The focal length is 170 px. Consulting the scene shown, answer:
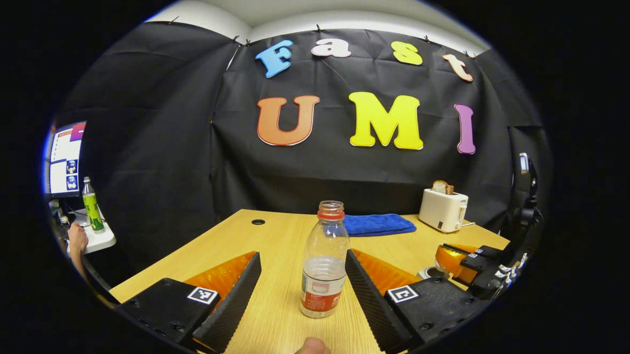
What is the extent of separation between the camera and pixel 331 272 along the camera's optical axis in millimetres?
155

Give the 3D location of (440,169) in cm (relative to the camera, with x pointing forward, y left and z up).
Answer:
(65.1, -60.1, 4.7)

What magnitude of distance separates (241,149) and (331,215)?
2.183 feet

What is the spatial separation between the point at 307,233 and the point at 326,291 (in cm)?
36.3

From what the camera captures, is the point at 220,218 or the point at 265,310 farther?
the point at 220,218

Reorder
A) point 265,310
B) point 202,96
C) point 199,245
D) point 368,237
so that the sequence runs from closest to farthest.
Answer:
point 265,310, point 199,245, point 368,237, point 202,96

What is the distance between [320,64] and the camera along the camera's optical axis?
680 mm

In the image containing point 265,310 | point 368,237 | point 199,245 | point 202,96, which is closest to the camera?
point 265,310

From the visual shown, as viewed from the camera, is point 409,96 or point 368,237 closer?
point 368,237

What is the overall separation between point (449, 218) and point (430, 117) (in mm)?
523

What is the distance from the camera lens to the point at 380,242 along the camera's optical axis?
452 mm

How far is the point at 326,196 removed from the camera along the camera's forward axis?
27.46 inches

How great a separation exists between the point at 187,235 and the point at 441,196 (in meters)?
1.082

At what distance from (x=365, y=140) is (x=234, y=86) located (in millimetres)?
721

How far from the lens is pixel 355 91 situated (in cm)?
65.7

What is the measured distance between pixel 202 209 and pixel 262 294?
604mm

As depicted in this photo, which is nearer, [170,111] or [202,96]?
[170,111]

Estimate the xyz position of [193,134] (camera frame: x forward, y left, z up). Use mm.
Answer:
(596, 536, 223)

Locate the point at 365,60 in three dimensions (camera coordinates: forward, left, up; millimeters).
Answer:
(639, -263, 672)

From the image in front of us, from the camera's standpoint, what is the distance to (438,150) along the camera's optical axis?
0.642 meters

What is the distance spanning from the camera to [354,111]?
665 mm

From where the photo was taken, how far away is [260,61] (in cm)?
71.6

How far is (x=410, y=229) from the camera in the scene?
0.508 metres
